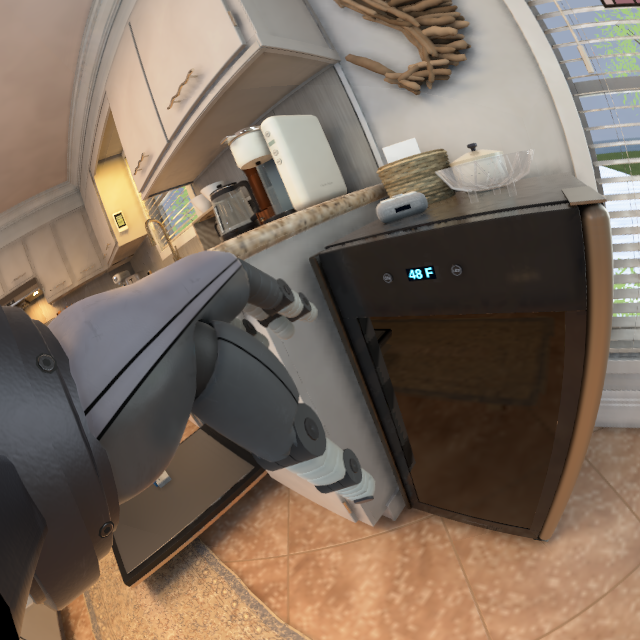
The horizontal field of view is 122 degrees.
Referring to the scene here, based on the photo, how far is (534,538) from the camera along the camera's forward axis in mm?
493

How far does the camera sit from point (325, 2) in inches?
21.80

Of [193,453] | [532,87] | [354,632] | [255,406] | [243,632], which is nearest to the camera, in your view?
[255,406]

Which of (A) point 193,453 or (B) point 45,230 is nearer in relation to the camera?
(A) point 193,453

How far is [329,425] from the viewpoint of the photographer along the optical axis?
0.59 m

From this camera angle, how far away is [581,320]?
27.2cm

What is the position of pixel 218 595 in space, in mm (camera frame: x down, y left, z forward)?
(913, 336, 653)

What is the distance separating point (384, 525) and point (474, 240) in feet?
2.85

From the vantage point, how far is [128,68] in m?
0.77

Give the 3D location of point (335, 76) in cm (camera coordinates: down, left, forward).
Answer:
(-74.5, -4.7, 70.5)

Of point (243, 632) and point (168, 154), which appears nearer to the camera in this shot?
point (243, 632)

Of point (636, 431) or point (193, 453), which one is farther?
point (193, 453)

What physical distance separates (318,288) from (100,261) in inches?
123.41

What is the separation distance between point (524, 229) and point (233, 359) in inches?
13.66

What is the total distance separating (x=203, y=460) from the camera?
116.4cm

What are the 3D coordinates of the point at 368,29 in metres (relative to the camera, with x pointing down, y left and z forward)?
(-0.829, -0.138, 0.560)

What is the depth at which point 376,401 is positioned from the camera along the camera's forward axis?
615 mm

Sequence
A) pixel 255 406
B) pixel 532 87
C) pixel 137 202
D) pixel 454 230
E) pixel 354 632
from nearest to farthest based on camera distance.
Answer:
1. pixel 255 406
2. pixel 454 230
3. pixel 532 87
4. pixel 354 632
5. pixel 137 202

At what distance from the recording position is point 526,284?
1.007ft

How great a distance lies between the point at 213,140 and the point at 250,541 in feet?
5.04

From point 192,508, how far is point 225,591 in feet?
1.13

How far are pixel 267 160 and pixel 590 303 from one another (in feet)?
2.73

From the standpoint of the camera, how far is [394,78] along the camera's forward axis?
1.902 feet
